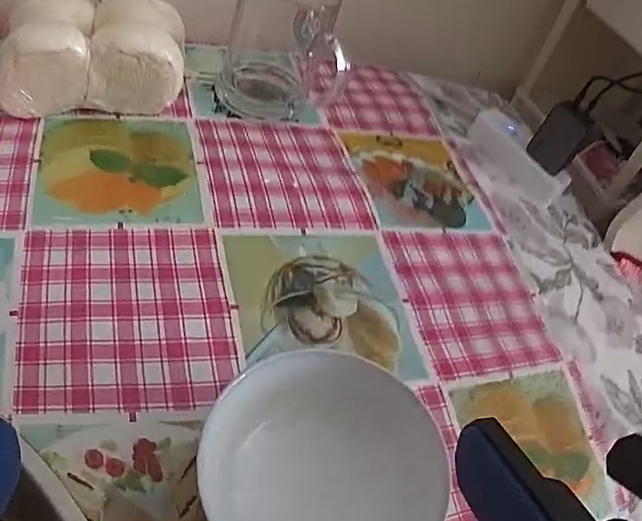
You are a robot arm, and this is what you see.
I need to know: is the point at x=30, y=11 nearer the camera than the point at x=617, y=21 is? Reply YES or NO. YES.
I need to know: is the point at x=119, y=140 nearer the camera than the point at x=48, y=52 is? Reply YES or NO. NO.
What's the distance to the point at x=22, y=144 from the camera position? Somewhere near 332 millimeters.
Now find how far the point at x=127, y=58 is from the point at x=119, y=140. 63 millimeters or so.
Estimate the distance from the camera to the point at x=633, y=511. It's roughly 309 millimeters from the lens.
